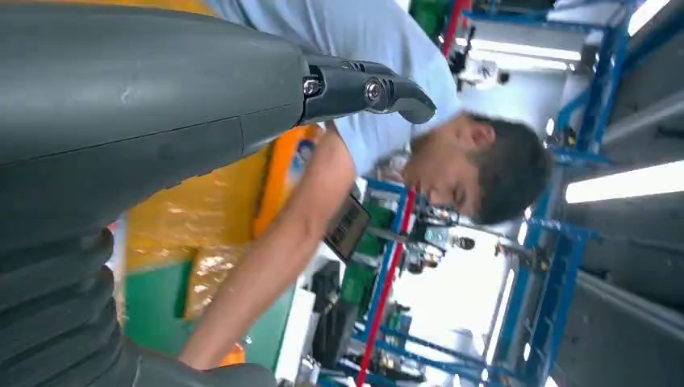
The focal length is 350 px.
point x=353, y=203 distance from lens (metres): 1.052
